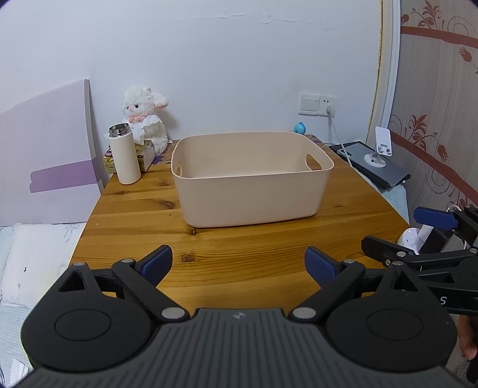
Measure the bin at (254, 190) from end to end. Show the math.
Actual size ≈ 26.5 cm
Opposite edges: (174, 183), (331, 172)
Size in the image = √((331 − 174)² + (183 − 172)²) = 157 px
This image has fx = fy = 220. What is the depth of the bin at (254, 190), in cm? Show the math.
Distance = focal length × actual size / size in the image = 220 × 26.5 / 157 = 37.1 cm
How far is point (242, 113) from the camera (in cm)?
78.4
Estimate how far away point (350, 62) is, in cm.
71.1
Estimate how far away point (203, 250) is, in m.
0.369
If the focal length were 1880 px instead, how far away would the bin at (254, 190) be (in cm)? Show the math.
Distance = focal length × actual size / size in the image = 1880 × 26.5 / 157 = 317.3 cm
